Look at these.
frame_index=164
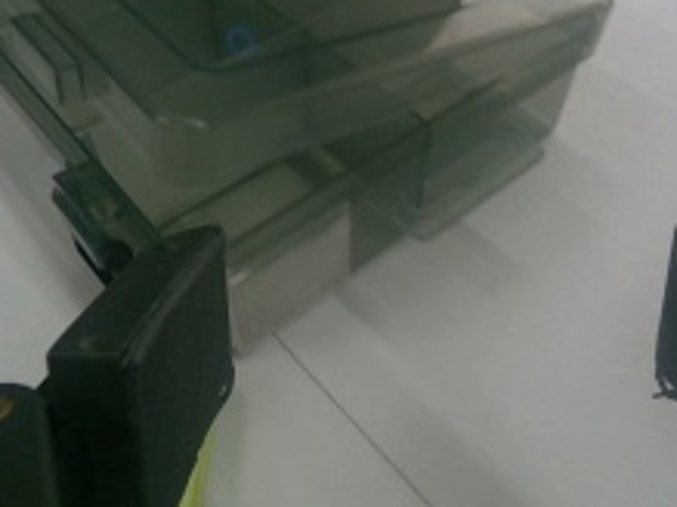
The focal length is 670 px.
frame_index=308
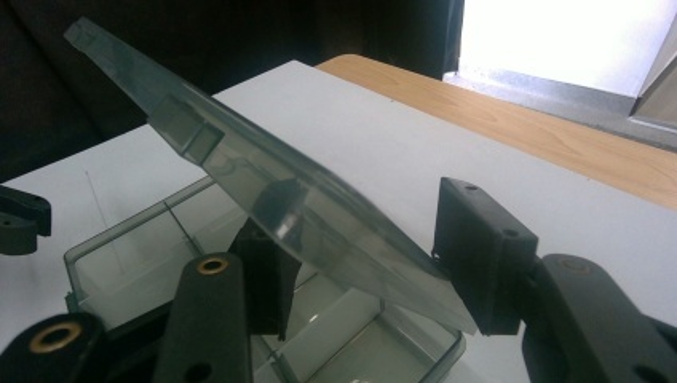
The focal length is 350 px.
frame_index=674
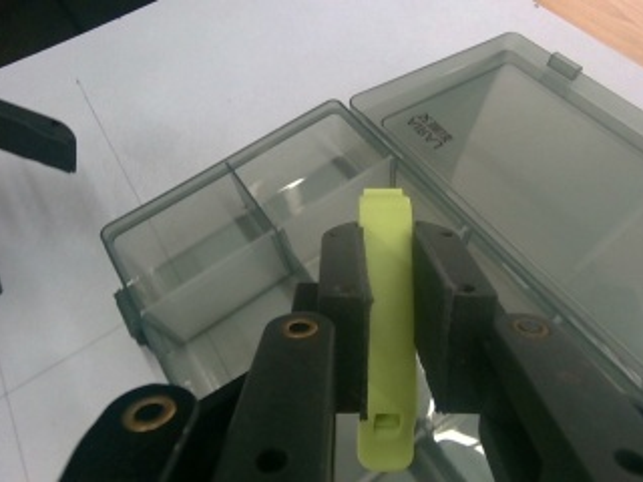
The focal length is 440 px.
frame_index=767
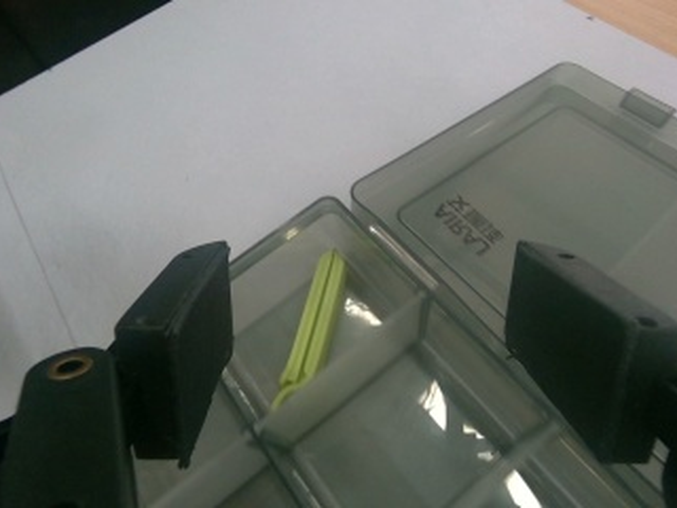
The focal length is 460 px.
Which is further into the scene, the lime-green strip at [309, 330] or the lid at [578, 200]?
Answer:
The lid
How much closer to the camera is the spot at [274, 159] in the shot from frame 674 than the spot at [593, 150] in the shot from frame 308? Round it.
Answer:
3 in
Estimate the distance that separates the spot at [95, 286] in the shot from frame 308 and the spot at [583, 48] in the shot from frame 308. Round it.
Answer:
Approx. 71 in
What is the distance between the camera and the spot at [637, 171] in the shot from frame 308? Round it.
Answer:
Approx. 11 in
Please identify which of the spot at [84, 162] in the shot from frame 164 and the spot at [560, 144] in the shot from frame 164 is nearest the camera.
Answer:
The spot at [84, 162] in the shot from frame 164
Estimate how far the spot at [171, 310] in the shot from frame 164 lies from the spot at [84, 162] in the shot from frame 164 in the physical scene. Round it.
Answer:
Approx. 4 in
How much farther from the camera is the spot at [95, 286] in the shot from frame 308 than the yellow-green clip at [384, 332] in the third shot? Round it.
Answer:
5 in
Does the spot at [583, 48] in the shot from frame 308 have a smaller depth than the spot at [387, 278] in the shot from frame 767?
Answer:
Nope
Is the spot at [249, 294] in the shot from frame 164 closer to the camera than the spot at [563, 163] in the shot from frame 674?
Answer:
Yep
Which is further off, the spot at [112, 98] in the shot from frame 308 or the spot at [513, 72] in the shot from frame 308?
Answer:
The spot at [513, 72] in the shot from frame 308
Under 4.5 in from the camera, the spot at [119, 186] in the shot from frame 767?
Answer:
Nope
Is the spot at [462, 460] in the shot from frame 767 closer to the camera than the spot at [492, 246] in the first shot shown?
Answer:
Yep
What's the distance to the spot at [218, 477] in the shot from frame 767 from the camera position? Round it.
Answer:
Approx. 5 in
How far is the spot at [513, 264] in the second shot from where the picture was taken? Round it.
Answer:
Approx. 3 in
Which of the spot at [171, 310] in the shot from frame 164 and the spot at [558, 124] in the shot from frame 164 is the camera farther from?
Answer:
The spot at [558, 124] in the shot from frame 164
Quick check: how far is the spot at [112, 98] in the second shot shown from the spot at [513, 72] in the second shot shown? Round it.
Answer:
Approx. 65 in
